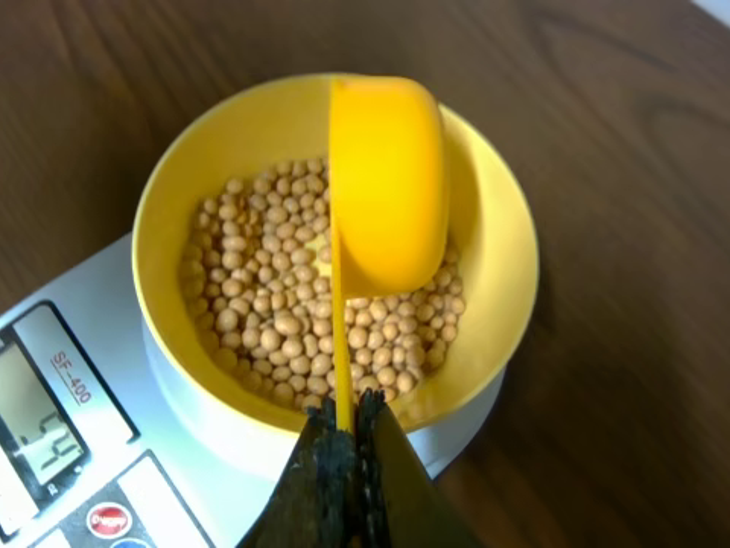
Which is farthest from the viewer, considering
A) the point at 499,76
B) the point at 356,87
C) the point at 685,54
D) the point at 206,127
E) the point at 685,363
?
the point at 685,54

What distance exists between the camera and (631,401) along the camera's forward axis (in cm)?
22.7

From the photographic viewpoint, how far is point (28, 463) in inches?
6.61

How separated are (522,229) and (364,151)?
0.207ft

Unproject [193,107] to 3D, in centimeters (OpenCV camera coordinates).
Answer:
(-9.1, -8.8, 25.5)

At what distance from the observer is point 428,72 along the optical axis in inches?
11.24

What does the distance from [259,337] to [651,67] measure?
0.975 feet

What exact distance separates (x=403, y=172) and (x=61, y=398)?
0.491 feet

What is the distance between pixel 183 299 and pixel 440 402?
85mm

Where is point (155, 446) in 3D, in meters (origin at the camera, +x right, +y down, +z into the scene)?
(-0.075, 0.062, 0.172)

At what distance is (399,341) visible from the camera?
170 millimetres

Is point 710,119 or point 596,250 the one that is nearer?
point 596,250

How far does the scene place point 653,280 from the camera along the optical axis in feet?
0.83

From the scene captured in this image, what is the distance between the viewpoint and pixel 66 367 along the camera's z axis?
0.18 meters

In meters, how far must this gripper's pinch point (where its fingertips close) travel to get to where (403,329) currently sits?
0.08

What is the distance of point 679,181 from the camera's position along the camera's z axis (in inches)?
10.98

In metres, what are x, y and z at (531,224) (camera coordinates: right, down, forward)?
(0.051, -0.015, 0.156)

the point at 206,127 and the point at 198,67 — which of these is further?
the point at 198,67

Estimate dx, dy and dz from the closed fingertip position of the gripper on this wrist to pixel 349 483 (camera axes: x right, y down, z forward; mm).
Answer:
(3, -4, -23)

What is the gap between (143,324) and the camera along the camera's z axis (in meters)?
0.18

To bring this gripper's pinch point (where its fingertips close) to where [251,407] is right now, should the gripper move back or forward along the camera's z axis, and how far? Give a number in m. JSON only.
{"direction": "forward", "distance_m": 0.044}

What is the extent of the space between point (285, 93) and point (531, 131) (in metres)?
0.17

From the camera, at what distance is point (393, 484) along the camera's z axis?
0.07 metres

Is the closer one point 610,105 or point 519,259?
point 519,259

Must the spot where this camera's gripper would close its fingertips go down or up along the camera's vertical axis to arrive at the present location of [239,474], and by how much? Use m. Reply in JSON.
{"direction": "down", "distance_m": 0.036}

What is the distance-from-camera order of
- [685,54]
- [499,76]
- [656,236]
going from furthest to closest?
[685,54] → [499,76] → [656,236]
